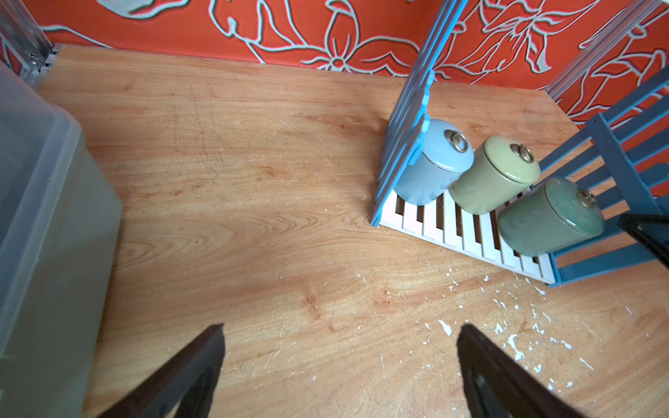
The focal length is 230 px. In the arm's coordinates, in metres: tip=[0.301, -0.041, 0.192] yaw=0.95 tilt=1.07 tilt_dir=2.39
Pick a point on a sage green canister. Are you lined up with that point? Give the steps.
Sage green canister: at (554, 218)
Going straight down, the gripper lands at: (299, 354)
Offset right in the picture: about 0.300 m
Offset up in the picture: about 0.134 m
Picture right, in the arm's axes = (cos(yaw), sin(yaw)) = (cos(0.95), sin(0.95)) = (0.582, 0.813)
Picture up, in the arm's axes = (-sin(yaw), cos(yaw)) = (-0.813, 0.582)
Move = offset right * picture right + offset up * picture up = 0.300 * (0.582, 0.813) + 0.134 * (-0.813, 0.582) = (0.066, 0.322) m
New position = tip + move = (0.301, -0.041) + (0.066, 0.322) = (0.367, 0.281) m
Distance to move = sqrt(0.066^2 + 0.322^2) = 0.329 m
Lined up (within 0.02 m)? 0.329 >= 0.02, so no
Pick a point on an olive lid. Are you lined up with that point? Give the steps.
Olive lid: at (509, 155)
Going straight down, the gripper lands at: (299, 354)
Offset right in the picture: about 0.250 m
Offset up in the picture: about 0.207 m
Picture right, in the arm's axes = (cos(yaw), sin(yaw)) = (cos(0.95), sin(0.95)) = (0.582, 0.813)
Picture up, in the arm's axes = (-sin(yaw), cos(yaw)) = (-0.813, 0.582)
Move = offset right * picture right + offset up * picture up = 0.250 * (0.582, 0.813) + 0.207 * (-0.813, 0.582) = (-0.023, 0.324) m
New position = tip + move = (0.301, -0.041) + (-0.023, 0.324) = (0.278, 0.283) m
Distance to move = sqrt((-0.023)^2 + 0.324^2) = 0.325 m
Lined up (within 0.02 m)? 0.325 >= 0.02, so no
